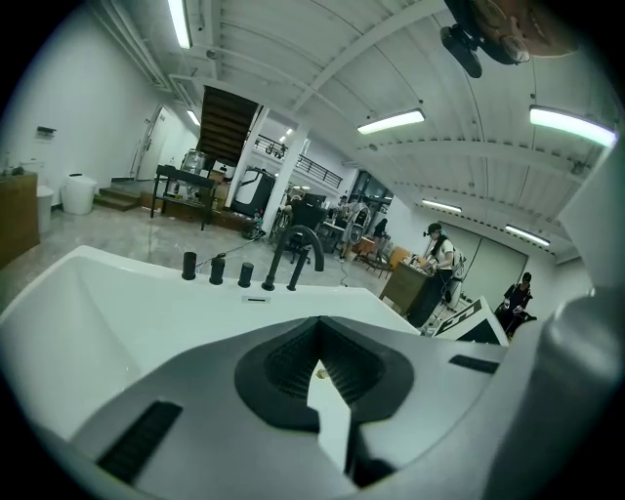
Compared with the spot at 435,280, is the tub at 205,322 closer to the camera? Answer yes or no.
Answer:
Yes.
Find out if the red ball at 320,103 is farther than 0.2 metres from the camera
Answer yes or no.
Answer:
No red ball in view.
